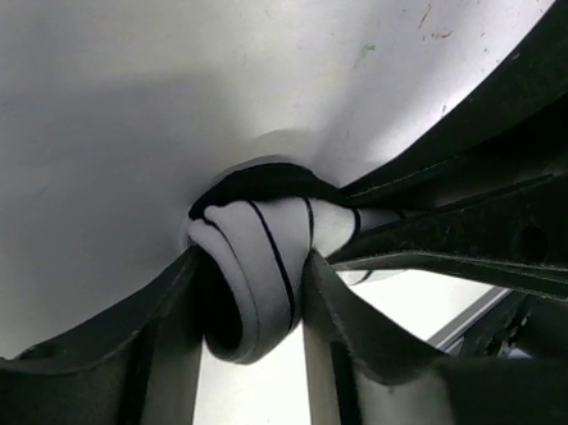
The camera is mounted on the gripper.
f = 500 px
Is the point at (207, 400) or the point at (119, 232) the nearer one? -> The point at (119, 232).
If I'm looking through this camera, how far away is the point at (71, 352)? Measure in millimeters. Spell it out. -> Seventy-two millimetres.
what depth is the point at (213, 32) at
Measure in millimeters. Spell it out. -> One hundred twenty-two millimetres.
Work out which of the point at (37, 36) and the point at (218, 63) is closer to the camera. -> The point at (37, 36).
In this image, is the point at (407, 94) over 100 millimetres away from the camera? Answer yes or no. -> Yes.
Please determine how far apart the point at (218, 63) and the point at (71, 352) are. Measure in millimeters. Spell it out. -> Eighty-two millimetres.
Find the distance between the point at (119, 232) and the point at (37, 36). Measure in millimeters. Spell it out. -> Fifty-four millimetres.
